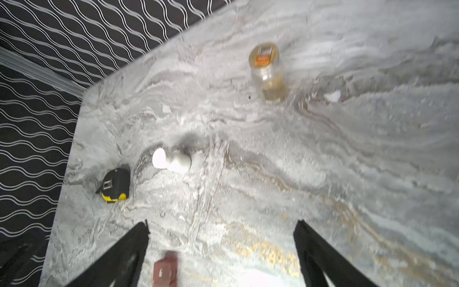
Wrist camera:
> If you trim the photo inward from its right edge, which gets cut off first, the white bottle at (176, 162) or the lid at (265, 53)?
the lid
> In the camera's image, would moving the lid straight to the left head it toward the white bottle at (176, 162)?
yes
